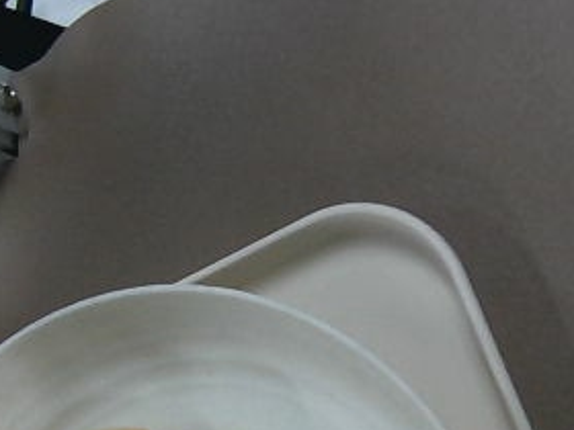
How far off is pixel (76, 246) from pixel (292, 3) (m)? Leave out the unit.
0.102

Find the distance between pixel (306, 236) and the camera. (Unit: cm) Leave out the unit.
27.3

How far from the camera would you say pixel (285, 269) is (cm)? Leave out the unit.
27.7

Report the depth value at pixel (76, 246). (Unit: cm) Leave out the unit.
31.2

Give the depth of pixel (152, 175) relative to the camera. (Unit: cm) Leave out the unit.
30.5

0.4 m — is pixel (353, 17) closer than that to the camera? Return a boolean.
True

